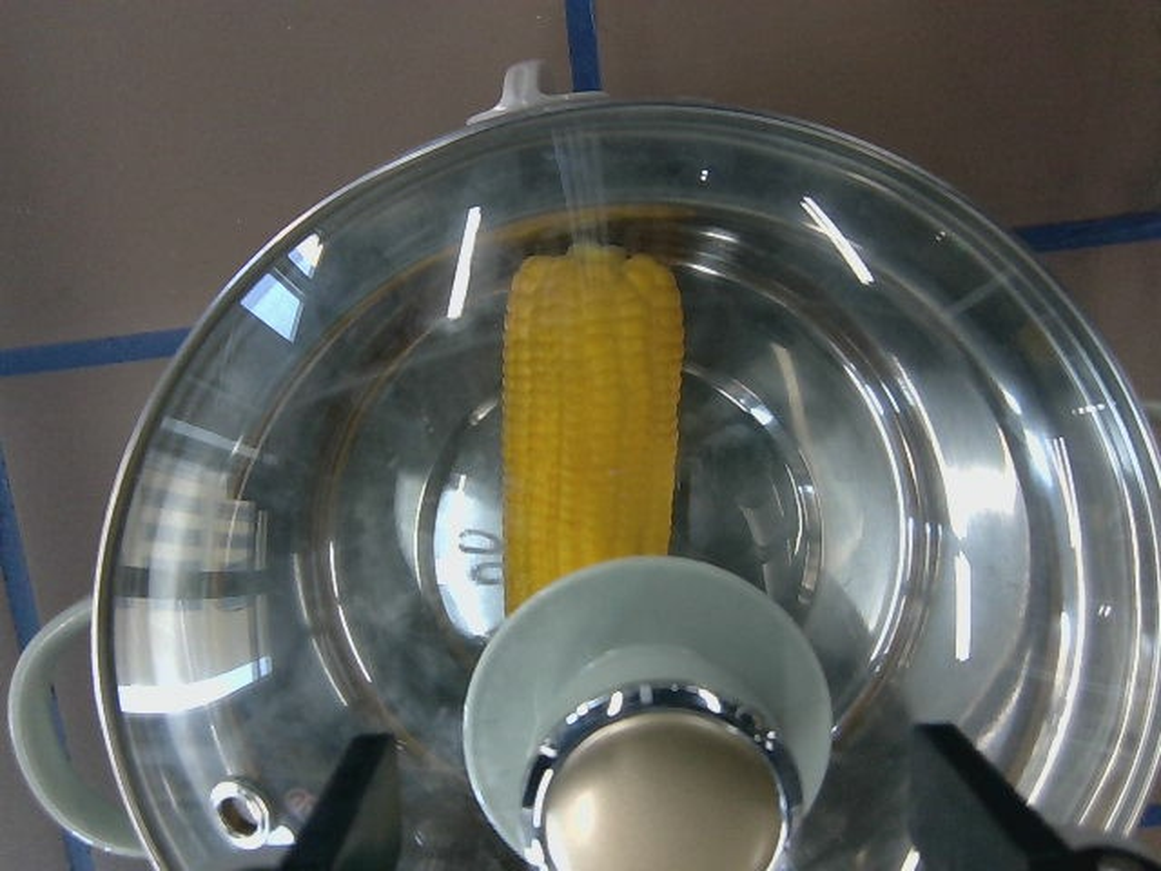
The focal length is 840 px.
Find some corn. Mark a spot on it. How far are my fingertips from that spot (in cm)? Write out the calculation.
Where the fingertips would meet: at (648, 745), depth ≈ 16.0 cm
Corn: at (594, 340), depth ≈ 21.8 cm
Ahead = object depth − fingertip depth = 21.8 − 16.0 = 5.8 cm
Right of the fingertips ≈ -1.0 cm
Down from the fingertips ≈ -8.3 cm
Straight-line distance = √(ahead² + right² + down²) = √(5.8² + (-1.0)² + (-8.3)²) = 10.2 cm
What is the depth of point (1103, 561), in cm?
19.0
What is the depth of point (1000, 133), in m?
0.301
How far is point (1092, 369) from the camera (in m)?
0.178
